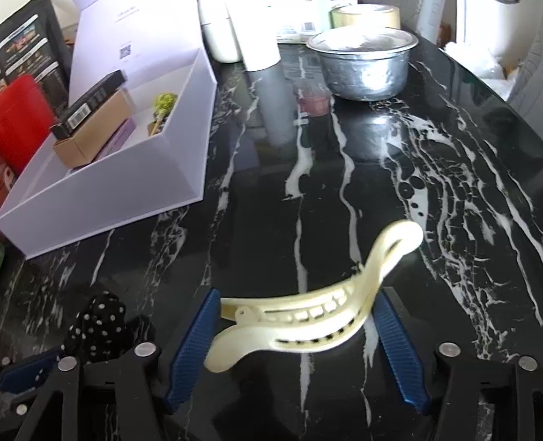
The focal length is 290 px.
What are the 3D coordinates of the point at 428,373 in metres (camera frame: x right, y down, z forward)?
(0.042, 0.043, 0.063)

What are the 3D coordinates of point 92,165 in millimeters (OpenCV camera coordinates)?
(-123, -36, 166)

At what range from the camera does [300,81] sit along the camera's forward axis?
0.29 metres

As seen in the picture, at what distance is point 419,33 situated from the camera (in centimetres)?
39.2

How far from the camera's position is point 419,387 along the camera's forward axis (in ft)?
0.20

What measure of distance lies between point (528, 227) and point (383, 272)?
98 mm

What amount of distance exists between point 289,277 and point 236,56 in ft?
1.19

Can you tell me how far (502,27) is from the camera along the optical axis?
3.683 feet

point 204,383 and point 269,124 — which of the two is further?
point 269,124

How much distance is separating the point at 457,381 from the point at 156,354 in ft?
0.28

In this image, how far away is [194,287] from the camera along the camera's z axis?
0.511 ft

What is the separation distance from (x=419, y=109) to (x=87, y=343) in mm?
291

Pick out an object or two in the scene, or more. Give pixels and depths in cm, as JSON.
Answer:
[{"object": "silver metal bowl", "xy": [363, 63], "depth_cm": 19.0}]

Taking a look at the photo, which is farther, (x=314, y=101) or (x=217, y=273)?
(x=314, y=101)

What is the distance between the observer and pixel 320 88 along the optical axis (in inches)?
10.65

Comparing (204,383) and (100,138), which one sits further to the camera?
(100,138)

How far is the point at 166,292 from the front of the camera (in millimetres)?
158

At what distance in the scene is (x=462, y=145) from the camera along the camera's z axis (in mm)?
172
